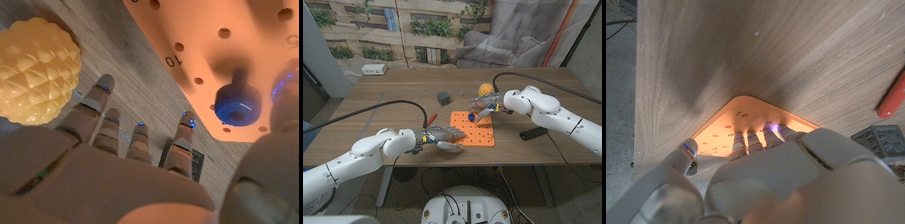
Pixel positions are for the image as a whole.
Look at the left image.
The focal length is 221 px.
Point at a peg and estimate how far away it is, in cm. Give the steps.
Position in the image: (237, 104)
Endpoints: (225, 85), (249, 124)
Span in pixels = sqrt((249 - 225)**2 + (124 - 85)**2) = 46 px
True span ~ 3.2 cm
Depth = focal length * true span / span in pixels = 221 * 3.2 / 46 = 15.4 cm
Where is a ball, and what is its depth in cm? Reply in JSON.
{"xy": [28, 69], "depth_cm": 18.0}
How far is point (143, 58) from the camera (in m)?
0.221
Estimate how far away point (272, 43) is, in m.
0.151
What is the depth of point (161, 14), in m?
0.162
